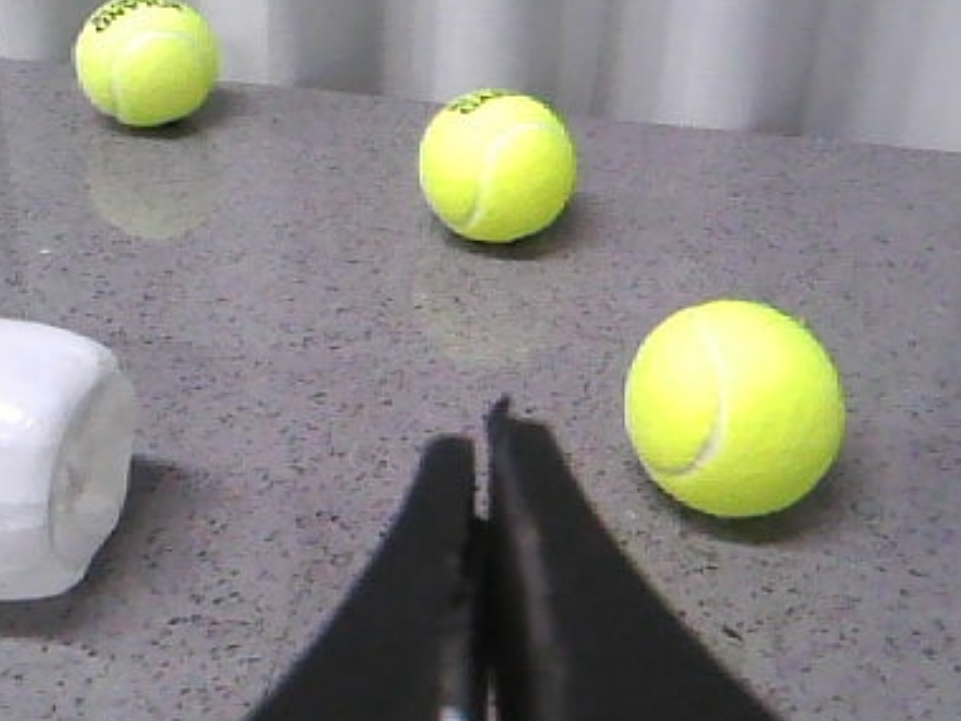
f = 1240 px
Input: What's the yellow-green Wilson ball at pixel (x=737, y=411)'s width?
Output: 6.5 cm.
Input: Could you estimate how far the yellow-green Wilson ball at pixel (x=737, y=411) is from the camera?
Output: 36.5 cm.
